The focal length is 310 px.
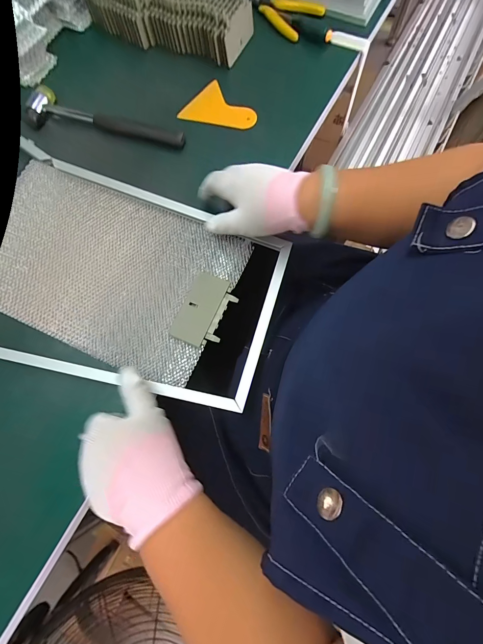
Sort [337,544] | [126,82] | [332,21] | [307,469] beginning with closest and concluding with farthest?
[337,544] → [307,469] → [332,21] → [126,82]

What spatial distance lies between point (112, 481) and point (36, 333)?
0.21 meters

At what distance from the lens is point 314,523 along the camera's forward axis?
0.16m

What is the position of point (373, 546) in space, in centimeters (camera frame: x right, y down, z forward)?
(5.6, 9.6, 13.3)

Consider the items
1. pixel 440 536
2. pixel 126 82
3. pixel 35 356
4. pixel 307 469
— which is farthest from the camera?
pixel 126 82

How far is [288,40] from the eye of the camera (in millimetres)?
489

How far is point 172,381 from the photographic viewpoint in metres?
0.34

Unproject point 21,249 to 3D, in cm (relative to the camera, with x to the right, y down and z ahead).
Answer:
(-28.0, -9.3, 39.7)

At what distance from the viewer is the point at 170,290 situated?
378mm

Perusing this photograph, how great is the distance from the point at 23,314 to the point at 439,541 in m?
0.42

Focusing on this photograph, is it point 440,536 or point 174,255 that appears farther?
point 174,255

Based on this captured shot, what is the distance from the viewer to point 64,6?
0.49 m

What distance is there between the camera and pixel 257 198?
1.067ft

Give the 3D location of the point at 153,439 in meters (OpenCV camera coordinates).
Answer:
(-0.073, 0.097, 0.258)

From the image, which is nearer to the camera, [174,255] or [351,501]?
[351,501]

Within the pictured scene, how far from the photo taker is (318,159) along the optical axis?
52.90 inches

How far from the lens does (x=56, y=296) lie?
374 mm

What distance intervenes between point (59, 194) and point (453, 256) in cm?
45.7

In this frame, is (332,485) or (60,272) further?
(60,272)

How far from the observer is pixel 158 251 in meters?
0.39

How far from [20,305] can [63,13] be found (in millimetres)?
489

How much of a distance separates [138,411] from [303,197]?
0.26 metres

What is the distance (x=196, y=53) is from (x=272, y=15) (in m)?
0.14
